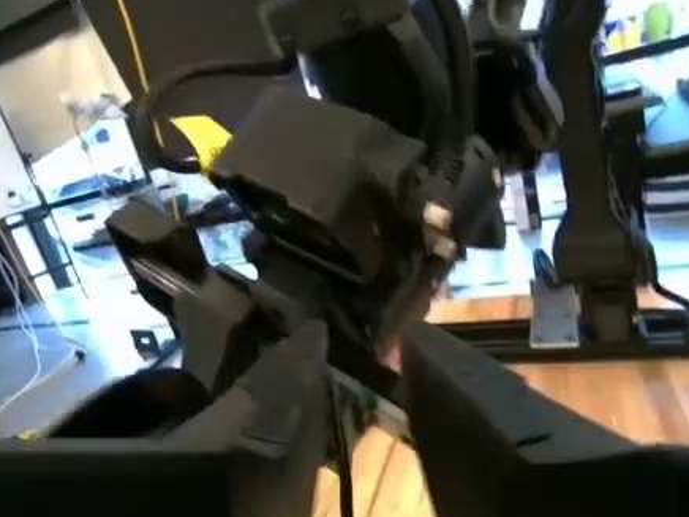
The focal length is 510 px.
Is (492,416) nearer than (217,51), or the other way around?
(492,416)

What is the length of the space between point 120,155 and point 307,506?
4065mm

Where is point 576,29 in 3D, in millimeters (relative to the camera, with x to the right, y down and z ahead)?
(186, -186, 426)

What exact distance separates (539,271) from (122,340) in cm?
311.7

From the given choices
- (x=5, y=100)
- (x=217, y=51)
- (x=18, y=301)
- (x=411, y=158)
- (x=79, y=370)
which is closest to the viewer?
(x=411, y=158)

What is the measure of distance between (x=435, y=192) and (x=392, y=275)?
0.095ft

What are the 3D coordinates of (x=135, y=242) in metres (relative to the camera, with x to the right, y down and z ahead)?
(-0.082, -0.006, 0.194)

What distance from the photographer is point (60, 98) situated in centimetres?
362.6

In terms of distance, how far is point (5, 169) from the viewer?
3.667 m

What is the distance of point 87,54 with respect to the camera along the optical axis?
11.470 feet

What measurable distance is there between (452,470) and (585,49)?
0.451 meters

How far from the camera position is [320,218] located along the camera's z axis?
0.432 ft

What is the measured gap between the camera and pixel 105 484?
0.034 meters

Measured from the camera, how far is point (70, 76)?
3565 millimetres

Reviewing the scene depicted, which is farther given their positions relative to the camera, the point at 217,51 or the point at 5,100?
the point at 5,100

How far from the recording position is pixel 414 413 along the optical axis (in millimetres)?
89

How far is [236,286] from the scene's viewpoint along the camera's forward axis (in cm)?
18.0

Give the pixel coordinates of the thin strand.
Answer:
[343, 443]
